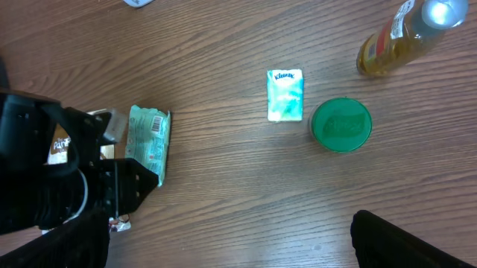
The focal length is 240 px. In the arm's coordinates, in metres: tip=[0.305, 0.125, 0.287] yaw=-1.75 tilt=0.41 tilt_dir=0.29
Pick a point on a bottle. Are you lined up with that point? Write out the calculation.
Bottle: at (411, 33)
Going straight down, the gripper lands at: (273, 142)
Offset right in the image ≈ 0.127 m
Offset up in the image ≈ 0.116 m
Image right, in the arm's axes = (cos(yaw), sin(yaw)) = (cos(-1.75), sin(-1.75)) = (-0.178, -0.984)
Image up, in the arm's axes = (-sin(yaw), cos(yaw)) = (0.984, -0.178)
Move = offset right * image right + offset up * image up = 0.127 * (-0.178, -0.984) + 0.116 * (0.984, -0.178) = (0.092, -0.146) m
New position = tip + move = (0.305, 0.125) + (0.092, -0.146) = (0.397, -0.021) m
Length of the move = sqrt(0.092^2 + (-0.146)^2) = 0.173 m
Lined up (within 0.02 m)? 0.173 >= 0.02, so no
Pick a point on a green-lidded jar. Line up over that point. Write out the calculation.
Green-lidded jar: at (340, 121)
Going straight down, the gripper lands at: (273, 142)
Offset right in the image ≈ 0.081 m
Offset up in the image ≈ 0.035 m
Image right, in the arm's axes = (cos(yaw), sin(yaw)) = (cos(-1.75), sin(-1.75)) = (-0.178, -0.984)
Image up, in the arm's axes = (-sin(yaw), cos(yaw)) = (0.984, -0.178)
Move = offset right * image right + offset up * image up = 0.081 * (-0.178, -0.984) + 0.035 * (0.984, -0.178) = (0.020, -0.086) m
New position = tip + move = (0.305, 0.125) + (0.020, -0.086) = (0.325, 0.039) m
Length of the move = sqrt(0.020^2 + (-0.086)^2) = 0.088 m
Lined up before moving (within 0.02 m)? 0.088 >= 0.02, so no
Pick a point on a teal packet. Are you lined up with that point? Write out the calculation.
Teal packet: at (285, 82)
Going straight down, the gripper lands at: (273, 142)
Offset right in the image ≈ 0.018 m
Offset up in the image ≈ 0.091 m
Image right, in the arm's axes = (cos(yaw), sin(yaw)) = (cos(-1.75), sin(-1.75)) = (-0.178, -0.984)
Image up, in the arm's axes = (-sin(yaw), cos(yaw)) = (0.984, -0.178)
Move = offset right * image right + offset up * image up = 0.018 * (-0.178, -0.984) + 0.091 * (0.984, -0.178) = (0.086, -0.034) m
New position = tip + move = (0.305, 0.125) + (0.086, -0.034) = (0.391, 0.091) m
Length of the move = sqrt(0.086^2 + (-0.034)^2) = 0.092 m
Lined up (within 0.02 m)? 0.092 >= 0.02, so no
